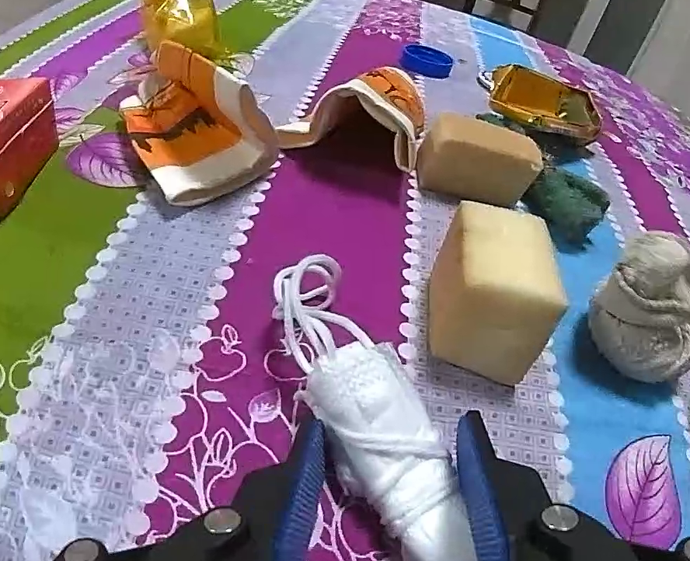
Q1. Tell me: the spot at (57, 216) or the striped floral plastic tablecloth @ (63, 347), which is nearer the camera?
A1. the striped floral plastic tablecloth @ (63, 347)

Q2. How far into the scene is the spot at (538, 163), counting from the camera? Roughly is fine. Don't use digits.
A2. eight inches

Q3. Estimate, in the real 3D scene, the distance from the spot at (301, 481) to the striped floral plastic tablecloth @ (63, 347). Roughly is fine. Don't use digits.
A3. four inches

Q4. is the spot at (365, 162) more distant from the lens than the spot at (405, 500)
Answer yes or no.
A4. yes

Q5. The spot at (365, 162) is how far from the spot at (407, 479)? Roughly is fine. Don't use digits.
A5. six inches

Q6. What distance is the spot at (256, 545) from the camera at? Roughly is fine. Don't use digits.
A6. three inches

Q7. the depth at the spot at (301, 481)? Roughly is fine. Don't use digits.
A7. four inches

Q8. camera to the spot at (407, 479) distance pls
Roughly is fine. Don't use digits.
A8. four inches

